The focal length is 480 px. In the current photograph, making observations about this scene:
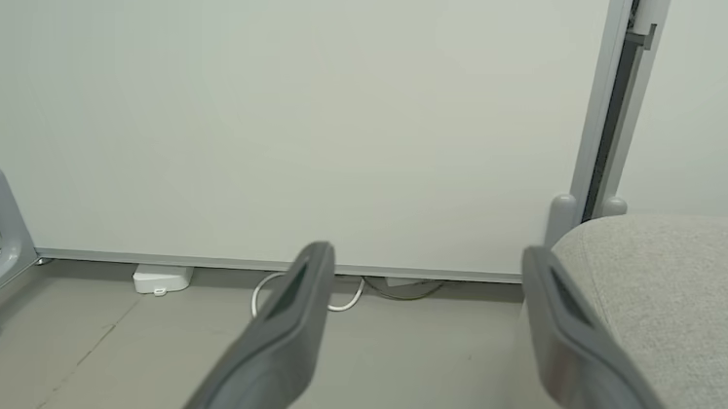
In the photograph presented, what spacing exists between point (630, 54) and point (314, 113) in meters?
0.459

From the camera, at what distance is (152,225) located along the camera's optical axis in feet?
2.885

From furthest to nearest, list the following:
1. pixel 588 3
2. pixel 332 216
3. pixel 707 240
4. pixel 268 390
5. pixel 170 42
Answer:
pixel 332 216 → pixel 170 42 → pixel 588 3 → pixel 707 240 → pixel 268 390

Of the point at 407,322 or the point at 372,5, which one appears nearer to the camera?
the point at 372,5

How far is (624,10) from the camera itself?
596 millimetres

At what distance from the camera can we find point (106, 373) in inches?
29.95

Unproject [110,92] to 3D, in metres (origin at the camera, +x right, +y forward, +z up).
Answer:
(-0.374, 0.771, 0.165)

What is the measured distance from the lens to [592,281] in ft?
1.246

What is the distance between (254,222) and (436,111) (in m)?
0.363

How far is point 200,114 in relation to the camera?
30.12 inches

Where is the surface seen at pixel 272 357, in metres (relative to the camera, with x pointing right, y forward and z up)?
(-0.015, 0.077, -0.024)

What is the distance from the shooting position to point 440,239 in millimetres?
804

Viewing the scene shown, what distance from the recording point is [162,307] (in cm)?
89.9

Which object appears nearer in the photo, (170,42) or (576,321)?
(576,321)

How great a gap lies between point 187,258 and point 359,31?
512mm

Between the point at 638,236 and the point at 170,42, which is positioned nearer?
the point at 638,236

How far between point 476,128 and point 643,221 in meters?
0.315

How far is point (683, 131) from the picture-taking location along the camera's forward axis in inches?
25.50

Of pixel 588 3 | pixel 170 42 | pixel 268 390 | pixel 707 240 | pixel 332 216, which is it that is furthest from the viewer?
pixel 332 216

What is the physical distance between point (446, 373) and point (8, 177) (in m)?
0.805

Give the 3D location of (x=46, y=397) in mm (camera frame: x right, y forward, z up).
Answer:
(-457, 724, -280)

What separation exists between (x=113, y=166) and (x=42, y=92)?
0.463ft

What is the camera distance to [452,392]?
2.259ft
